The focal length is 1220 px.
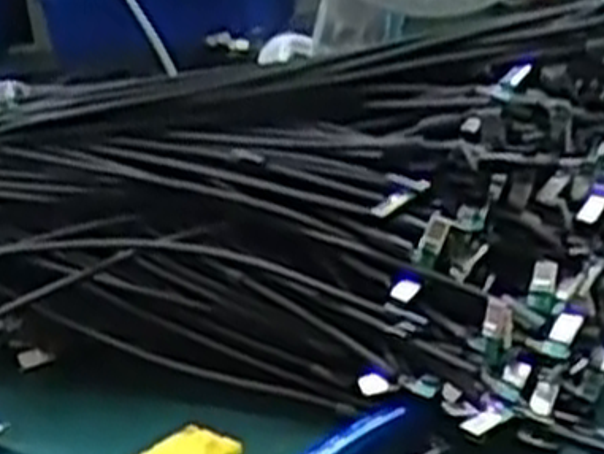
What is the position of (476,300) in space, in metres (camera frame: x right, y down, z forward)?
(0.062, 0.027, 0.443)

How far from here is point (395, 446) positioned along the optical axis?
0.427m

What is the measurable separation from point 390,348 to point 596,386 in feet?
0.253

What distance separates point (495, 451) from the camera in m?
0.423

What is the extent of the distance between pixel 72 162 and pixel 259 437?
159 millimetres

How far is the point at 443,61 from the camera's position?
49.8 centimetres

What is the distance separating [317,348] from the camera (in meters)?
0.469

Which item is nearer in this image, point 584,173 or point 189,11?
point 584,173

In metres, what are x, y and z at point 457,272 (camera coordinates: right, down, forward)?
(0.057, 0.017, 0.453)

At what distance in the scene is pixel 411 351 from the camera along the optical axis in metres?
0.441

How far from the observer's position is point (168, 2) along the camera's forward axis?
48.62 inches

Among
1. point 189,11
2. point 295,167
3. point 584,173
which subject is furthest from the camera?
point 189,11

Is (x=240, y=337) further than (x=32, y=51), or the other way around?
(x=32, y=51)

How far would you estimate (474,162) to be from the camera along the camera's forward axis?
0.465 metres

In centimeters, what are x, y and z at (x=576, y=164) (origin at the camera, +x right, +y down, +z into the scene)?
(9.9, -2.2, 45.2)

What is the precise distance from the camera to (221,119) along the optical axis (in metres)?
0.520

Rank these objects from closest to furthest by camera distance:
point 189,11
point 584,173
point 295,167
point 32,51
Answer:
point 584,173, point 295,167, point 189,11, point 32,51

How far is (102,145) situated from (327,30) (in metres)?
0.204

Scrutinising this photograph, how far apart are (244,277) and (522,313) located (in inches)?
4.51

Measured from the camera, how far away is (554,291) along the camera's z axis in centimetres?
44.4

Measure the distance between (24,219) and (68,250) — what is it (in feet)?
0.101

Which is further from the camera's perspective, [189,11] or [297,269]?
[189,11]
